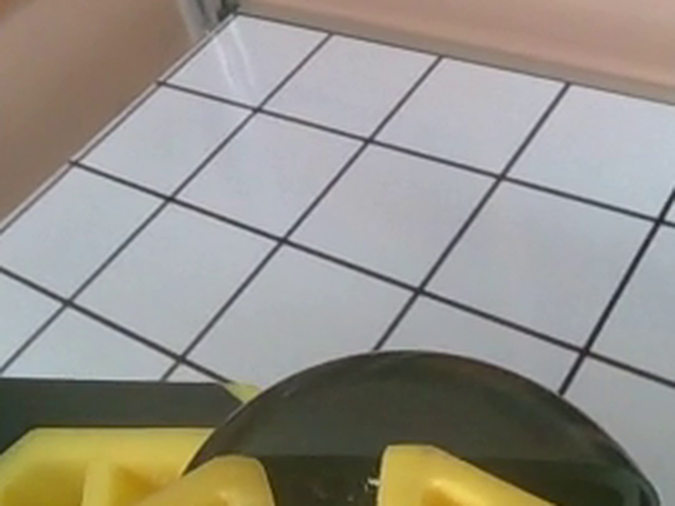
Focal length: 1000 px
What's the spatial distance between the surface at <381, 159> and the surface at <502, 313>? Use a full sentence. The actual distance between the surface at <381, 159> and the surface at <502, 313> is close to 0.156 meters.
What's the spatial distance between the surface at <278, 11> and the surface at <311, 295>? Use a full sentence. The actual distance between the surface at <278, 11> and the surface at <311, 295> is close to 0.334 meters.
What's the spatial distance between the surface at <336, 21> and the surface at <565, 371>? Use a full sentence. The actual distance between the surface at <336, 21> and the surface at <565, 371> is close to 0.383 meters.
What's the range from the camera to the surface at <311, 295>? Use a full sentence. Measured from the camera, the surface at <311, 295> is 0.588 meters away.
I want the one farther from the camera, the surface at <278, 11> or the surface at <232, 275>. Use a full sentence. Checking the surface at <278, 11> against the surface at <232, 275>, the farther from the camera turns out to be the surface at <278, 11>.
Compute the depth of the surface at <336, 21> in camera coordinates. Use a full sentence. The camera's distance to the surface at <336, 21> comes out to 0.787 meters.
